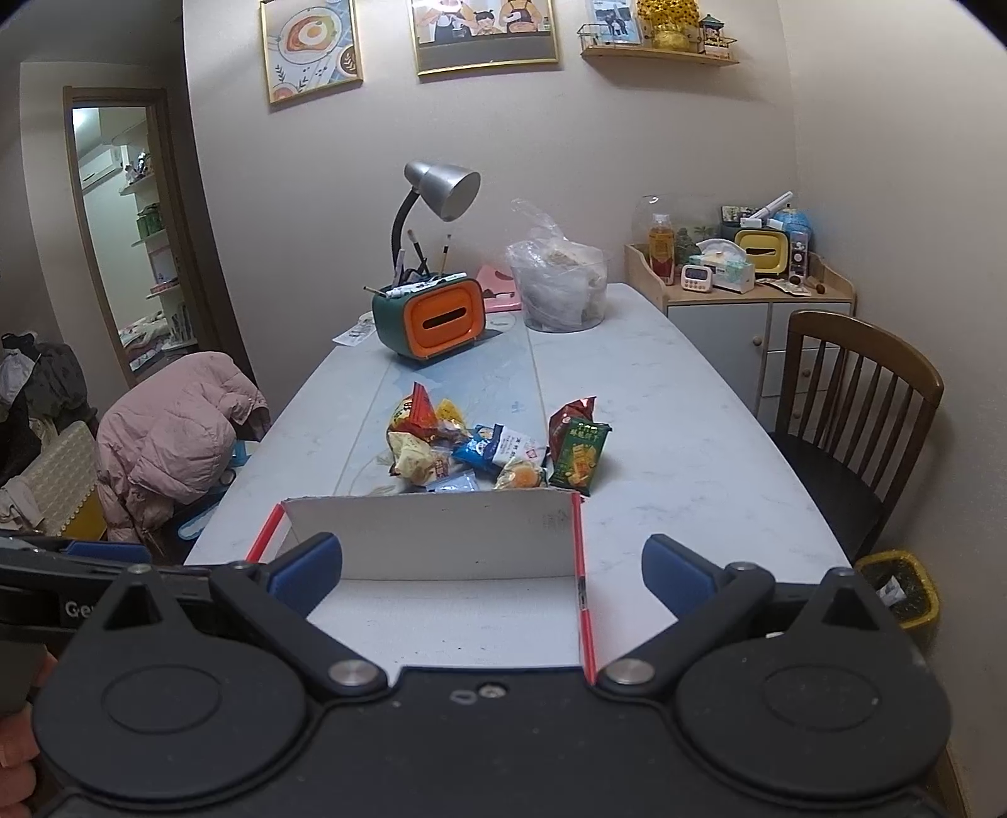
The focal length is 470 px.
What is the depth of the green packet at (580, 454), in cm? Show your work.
Physical size: about 4.6 cm
Edge pixels: (561, 448), (598, 461)
Size in the image = sqrt((598 - 561)^2 + (461 - 448)^2) = 39 px
Distance from the camera = focal length * physical size / size in the image = 470 * 4.6 / 39 = 55.4 cm
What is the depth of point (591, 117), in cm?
107.8
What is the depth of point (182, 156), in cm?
201.8
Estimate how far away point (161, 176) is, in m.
2.00
